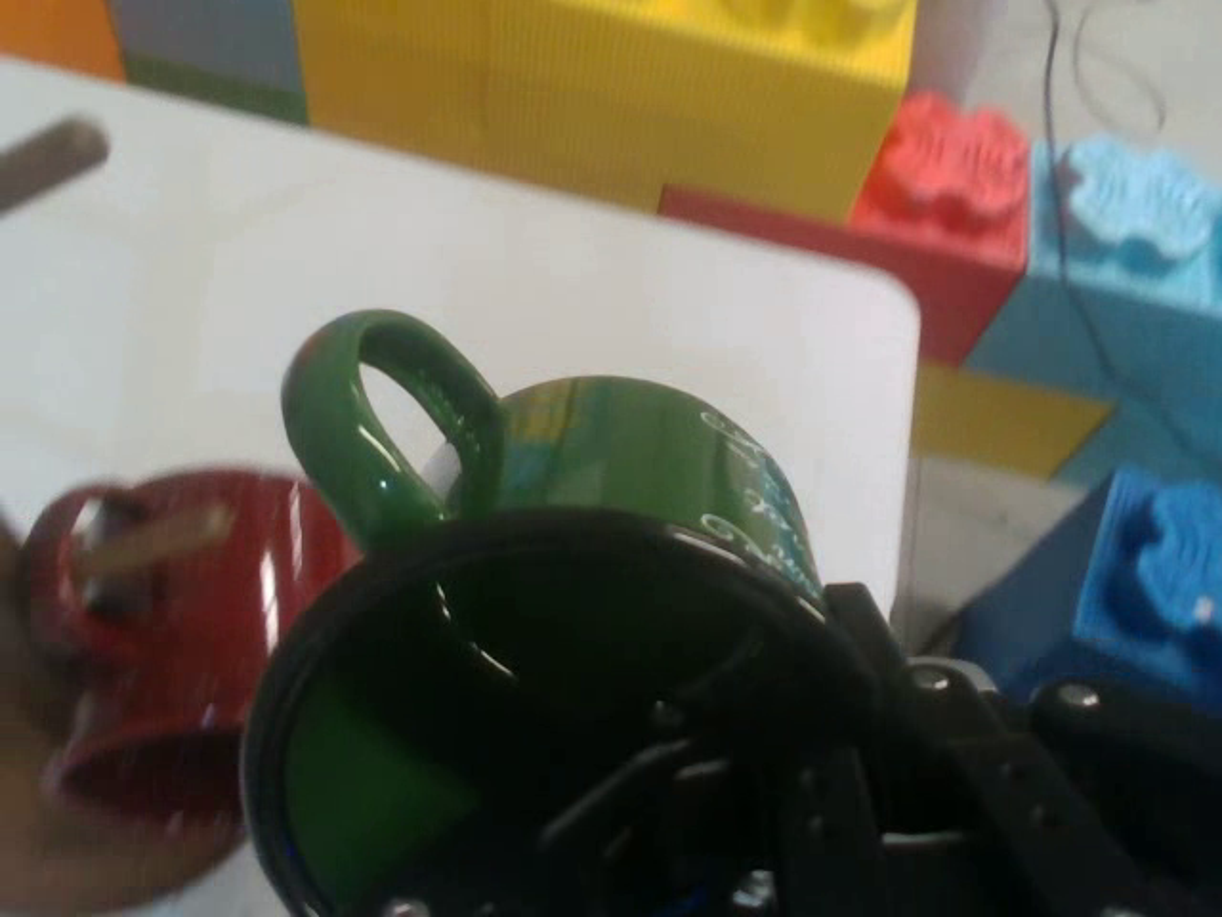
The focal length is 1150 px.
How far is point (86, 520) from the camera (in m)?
0.332
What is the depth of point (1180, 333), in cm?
101.2
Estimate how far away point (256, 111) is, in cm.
108.5
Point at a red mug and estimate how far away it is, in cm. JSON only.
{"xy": [172, 581], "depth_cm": 33.5}
